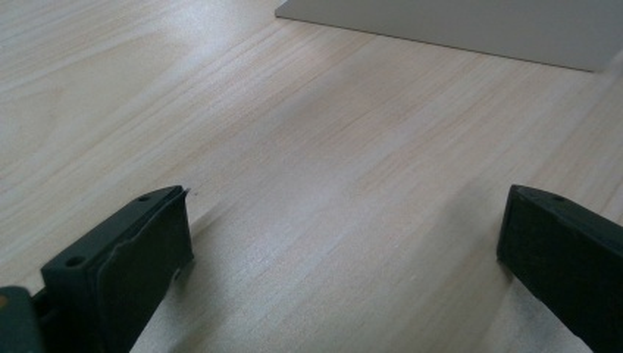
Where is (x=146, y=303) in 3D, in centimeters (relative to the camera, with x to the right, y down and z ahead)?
(-3.5, 2.7, 6.8)

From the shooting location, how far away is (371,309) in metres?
0.092

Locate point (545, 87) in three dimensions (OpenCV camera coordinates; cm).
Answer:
(9.6, -3.7, 13.0)

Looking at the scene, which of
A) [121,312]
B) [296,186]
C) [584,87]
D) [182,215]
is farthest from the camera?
[584,87]

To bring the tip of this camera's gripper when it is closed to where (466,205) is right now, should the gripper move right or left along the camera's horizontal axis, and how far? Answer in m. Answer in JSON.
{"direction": "right", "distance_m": 0.042}

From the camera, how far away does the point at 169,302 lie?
0.092 m

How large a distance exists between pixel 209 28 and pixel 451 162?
0.119 meters

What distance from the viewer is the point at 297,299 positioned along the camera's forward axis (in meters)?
0.093

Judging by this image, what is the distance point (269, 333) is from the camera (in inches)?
3.48

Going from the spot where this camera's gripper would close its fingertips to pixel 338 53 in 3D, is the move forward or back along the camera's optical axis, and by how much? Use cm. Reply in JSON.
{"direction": "forward", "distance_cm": 2.4}

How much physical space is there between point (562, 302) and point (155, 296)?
8.9 cm

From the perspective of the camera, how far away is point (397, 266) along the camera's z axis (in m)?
0.097

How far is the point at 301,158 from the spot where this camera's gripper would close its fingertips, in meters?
0.019

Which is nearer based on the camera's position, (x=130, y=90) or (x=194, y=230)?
(x=194, y=230)

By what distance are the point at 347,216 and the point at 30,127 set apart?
4.83 inches

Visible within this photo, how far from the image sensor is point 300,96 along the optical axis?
0.127m

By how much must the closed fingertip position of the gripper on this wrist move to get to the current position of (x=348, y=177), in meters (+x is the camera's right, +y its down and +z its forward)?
(0.003, -0.007, -0.003)

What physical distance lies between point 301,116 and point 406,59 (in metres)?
0.054

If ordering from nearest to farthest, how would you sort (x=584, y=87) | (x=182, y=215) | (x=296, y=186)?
(x=182, y=215) → (x=296, y=186) → (x=584, y=87)

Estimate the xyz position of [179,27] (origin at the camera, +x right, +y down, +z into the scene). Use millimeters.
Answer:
(-60, -68, 144)

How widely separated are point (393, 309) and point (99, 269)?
7.4 cm

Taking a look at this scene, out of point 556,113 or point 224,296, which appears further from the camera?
point 556,113

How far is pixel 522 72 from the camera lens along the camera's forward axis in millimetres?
134

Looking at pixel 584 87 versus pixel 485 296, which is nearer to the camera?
pixel 485 296

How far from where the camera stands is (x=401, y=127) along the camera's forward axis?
12.1cm

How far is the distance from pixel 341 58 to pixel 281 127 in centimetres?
4.4

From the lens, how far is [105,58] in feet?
0.445
